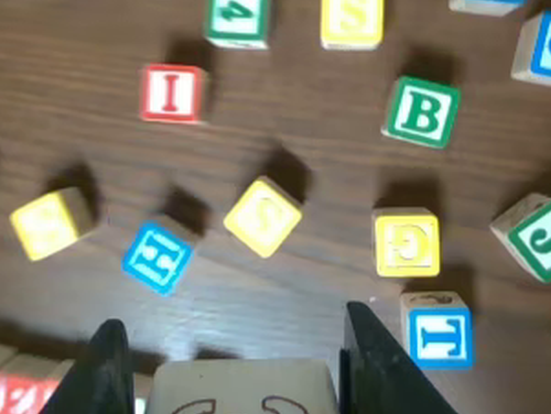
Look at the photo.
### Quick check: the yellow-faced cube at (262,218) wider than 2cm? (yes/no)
Yes

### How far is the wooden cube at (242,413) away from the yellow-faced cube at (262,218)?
22.4cm

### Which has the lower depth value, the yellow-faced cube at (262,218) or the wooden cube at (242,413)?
The wooden cube

